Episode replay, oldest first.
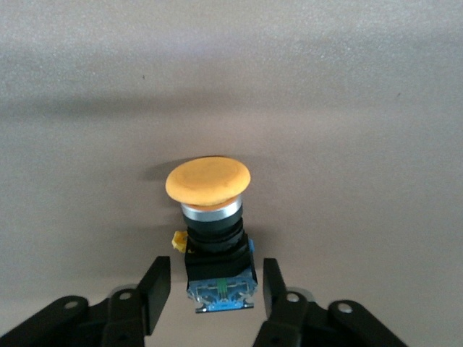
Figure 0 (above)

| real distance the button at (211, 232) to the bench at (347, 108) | 8.9 cm |
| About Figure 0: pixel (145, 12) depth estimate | 11.7 cm |
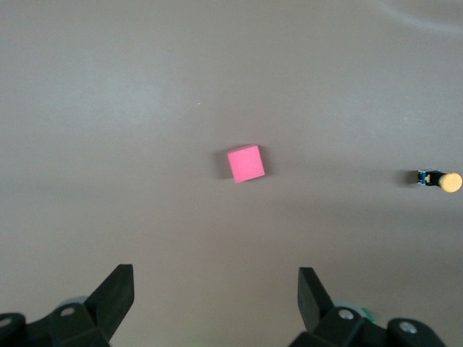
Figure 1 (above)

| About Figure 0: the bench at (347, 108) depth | 13.6 cm |
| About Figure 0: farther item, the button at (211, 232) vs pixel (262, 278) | pixel (262, 278) |
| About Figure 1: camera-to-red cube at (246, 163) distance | 53.9 cm |
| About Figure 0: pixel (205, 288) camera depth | 14.4 cm |
